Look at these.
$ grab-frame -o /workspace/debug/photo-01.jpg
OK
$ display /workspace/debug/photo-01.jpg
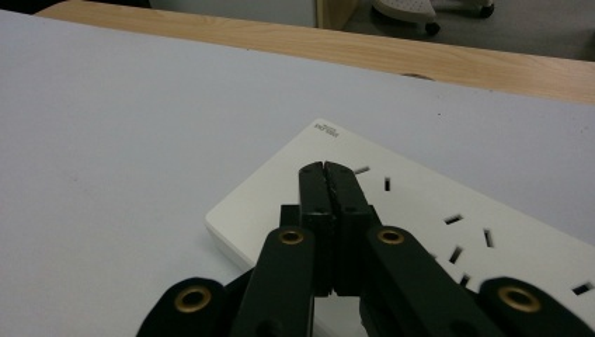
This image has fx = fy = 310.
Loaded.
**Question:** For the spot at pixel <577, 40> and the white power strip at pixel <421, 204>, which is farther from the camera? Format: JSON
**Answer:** {"estimate": "spot at pixel <577, 40>"}

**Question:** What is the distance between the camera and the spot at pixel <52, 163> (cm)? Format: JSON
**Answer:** {"estimate_cm": 20.2}

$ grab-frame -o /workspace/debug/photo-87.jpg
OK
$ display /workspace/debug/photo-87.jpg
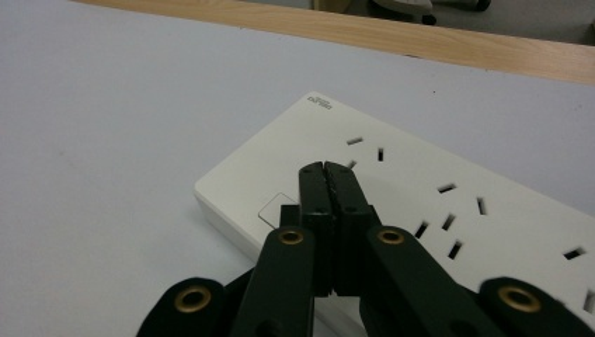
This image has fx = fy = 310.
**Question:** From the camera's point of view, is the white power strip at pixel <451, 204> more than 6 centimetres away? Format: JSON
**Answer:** {"estimate": true}

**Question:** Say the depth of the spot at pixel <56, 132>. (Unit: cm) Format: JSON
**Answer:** {"estimate_cm": 19.8}

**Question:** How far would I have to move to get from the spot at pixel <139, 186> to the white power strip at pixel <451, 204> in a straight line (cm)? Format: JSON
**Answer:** {"estimate_cm": 15.2}

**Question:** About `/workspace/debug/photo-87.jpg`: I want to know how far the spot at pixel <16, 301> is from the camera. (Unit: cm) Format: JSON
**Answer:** {"estimate_cm": 12.8}

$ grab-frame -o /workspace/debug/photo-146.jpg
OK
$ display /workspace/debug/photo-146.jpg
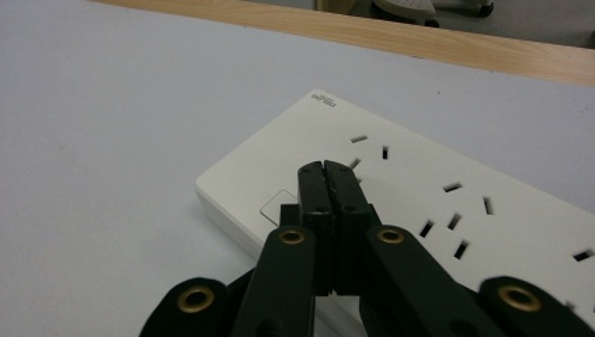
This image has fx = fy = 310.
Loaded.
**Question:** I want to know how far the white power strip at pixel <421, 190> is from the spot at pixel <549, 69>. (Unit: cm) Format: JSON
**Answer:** {"estimate_cm": 21.5}

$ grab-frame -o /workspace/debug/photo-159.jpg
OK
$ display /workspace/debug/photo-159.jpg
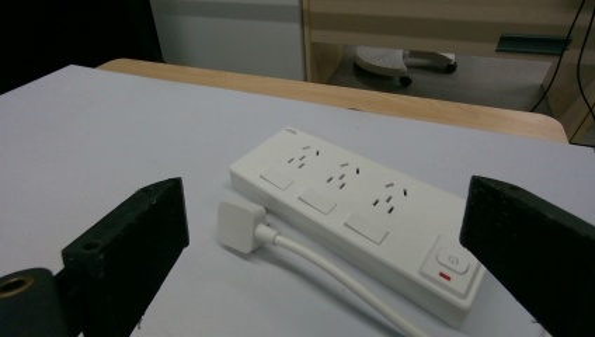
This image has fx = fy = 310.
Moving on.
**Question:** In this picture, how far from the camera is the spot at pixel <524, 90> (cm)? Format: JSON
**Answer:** {"estimate_cm": 159.2}

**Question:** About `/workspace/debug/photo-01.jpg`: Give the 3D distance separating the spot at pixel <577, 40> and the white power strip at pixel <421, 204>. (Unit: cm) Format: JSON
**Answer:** {"estimate_cm": 177.9}

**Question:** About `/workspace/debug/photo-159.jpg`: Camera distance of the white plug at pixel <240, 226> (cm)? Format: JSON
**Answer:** {"estimate_cm": 22.6}

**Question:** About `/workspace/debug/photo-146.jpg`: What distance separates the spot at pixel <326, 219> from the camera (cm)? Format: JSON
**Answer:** {"estimate_cm": 7.6}

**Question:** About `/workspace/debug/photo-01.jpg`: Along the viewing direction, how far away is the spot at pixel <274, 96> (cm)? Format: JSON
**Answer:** {"estimate_cm": 22.9}

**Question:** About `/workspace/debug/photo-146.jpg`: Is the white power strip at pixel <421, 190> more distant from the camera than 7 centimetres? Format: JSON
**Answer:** {"estimate": true}

